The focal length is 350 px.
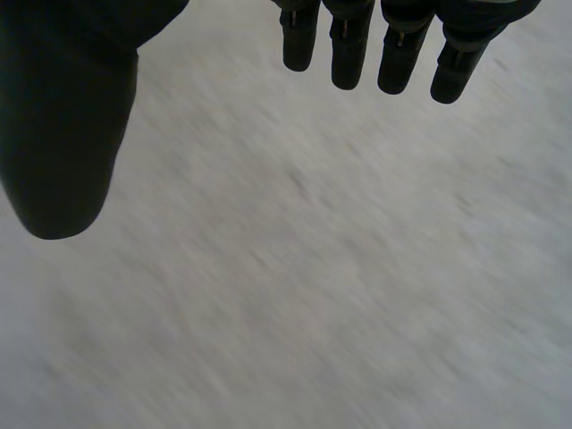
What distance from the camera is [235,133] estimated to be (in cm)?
60.4

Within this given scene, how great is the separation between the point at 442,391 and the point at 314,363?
232 millimetres

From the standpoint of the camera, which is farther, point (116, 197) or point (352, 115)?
point (352, 115)

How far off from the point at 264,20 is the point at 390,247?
474 millimetres

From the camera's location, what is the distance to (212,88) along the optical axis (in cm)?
61.0

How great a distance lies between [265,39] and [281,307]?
0.48 metres

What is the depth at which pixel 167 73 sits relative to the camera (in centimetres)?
60.1

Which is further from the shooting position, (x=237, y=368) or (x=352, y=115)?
(x=352, y=115)

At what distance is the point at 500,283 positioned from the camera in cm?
64.6

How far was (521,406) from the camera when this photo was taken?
61.2cm

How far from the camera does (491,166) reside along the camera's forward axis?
0.68 meters

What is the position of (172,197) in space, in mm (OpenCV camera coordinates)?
(-177, -23, 569)

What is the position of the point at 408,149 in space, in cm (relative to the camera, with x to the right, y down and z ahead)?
(23.6, -11.6, 65.8)

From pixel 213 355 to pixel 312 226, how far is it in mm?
258

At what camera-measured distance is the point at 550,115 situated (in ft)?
2.39

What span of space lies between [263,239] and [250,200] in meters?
0.07

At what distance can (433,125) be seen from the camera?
0.68 m

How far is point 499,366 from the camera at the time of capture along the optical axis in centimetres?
61.7

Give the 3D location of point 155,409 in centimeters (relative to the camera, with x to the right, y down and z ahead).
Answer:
(-18.7, 29.2, 51.4)

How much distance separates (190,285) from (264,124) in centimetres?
29.7
